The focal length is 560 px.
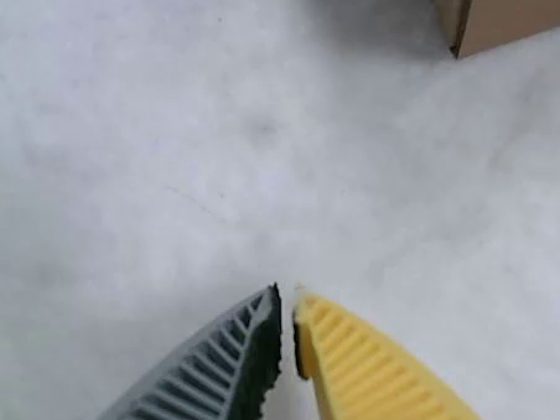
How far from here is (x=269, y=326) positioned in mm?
120

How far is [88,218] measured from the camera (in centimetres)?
17.7

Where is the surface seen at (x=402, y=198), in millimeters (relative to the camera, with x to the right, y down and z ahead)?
(35, -3, 157)

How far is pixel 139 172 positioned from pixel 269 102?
46mm

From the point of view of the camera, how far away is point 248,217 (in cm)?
16.6

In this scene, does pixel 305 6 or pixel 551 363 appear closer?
pixel 551 363

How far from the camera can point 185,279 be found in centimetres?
16.7

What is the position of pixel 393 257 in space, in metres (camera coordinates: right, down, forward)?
(0.032, 0.013, 0.155)

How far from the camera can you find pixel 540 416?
0.140 m

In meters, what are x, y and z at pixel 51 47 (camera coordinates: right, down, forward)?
(-0.075, -0.054, 0.191)

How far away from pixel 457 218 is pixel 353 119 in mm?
42

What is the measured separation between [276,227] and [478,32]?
0.077m

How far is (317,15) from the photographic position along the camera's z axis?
0.172 meters

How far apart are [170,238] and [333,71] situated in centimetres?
7.0

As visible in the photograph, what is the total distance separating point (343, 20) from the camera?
0.170 metres

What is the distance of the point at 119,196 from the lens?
176 mm

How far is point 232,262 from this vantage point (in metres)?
0.165

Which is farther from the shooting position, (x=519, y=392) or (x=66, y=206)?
(x=66, y=206)

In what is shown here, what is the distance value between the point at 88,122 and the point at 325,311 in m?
0.106

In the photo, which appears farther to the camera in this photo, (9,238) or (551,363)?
(9,238)
